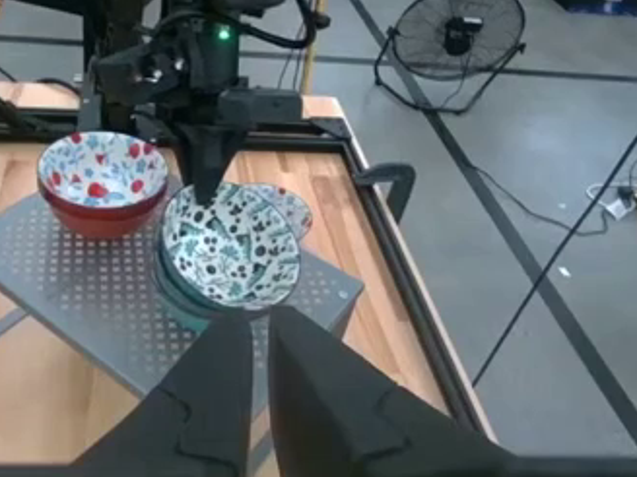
the camera and point <546, 8> less than 2 metres apart? Yes or no?
Answer:
No
Depth estimate for point <129, 441>, please. [metres]
Answer:
0.06
Answer this for the image: point <416, 88> closer to the camera than point <144, 158>? Yes or no?
Answer:
No
Which is closer to the camera if you compare point <402, 266> and point <536, 344>?
Answer:
point <402, 266>
Depth of point <482, 272> from the viewer? [metres]
Answer:
2.22
How much distance lies between point <402, 266> and point <129, 441>, point to point? [metres]
Answer:
0.81
distance from point <536, 344> to point <416, 88>? [metres]
Answer:
1.51
